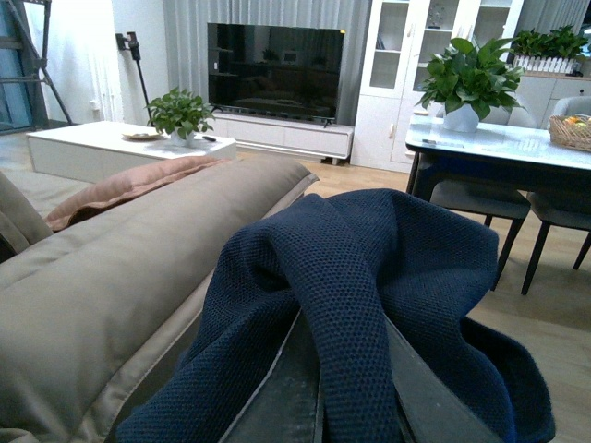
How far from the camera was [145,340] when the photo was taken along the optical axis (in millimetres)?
456

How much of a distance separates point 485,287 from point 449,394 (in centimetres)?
4.7

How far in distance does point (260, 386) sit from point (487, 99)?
1.549 m

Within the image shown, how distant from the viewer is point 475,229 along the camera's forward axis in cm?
10.9

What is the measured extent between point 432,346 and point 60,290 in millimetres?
456

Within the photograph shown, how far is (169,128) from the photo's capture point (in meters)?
2.403

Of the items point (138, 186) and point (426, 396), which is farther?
point (138, 186)

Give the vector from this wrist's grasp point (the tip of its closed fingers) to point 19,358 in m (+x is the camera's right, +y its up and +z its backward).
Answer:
(-0.266, -0.102, -0.240)

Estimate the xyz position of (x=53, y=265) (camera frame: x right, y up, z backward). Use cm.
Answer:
(-31.8, -5.1, -48.0)

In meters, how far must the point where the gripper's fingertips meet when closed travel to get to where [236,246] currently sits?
0.030

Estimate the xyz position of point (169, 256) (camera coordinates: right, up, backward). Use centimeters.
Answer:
(-18.7, -4.4, -54.8)

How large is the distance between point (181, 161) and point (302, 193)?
1.215 feet

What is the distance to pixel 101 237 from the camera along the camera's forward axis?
558 mm

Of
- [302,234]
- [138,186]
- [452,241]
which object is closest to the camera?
[302,234]

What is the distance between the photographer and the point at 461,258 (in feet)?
0.352

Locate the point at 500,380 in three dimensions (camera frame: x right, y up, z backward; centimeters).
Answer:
(5.1, -3.9, -9.1)

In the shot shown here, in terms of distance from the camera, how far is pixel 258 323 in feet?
0.286

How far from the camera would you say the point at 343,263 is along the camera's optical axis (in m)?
0.075

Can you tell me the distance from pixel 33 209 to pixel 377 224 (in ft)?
2.464

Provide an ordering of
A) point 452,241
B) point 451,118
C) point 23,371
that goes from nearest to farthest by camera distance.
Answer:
point 452,241 < point 23,371 < point 451,118

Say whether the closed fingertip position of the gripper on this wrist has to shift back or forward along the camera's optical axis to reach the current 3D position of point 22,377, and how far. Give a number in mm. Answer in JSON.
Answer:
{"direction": "forward", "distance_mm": 231}

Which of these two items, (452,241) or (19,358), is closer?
(452,241)

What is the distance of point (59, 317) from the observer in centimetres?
39.4

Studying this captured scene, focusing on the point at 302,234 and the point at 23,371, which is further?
the point at 23,371

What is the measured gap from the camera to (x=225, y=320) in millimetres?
99

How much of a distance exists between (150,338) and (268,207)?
1.476 ft

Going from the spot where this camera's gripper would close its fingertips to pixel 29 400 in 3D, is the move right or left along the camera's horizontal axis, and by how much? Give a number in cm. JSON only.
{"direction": "left", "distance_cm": 24.8}
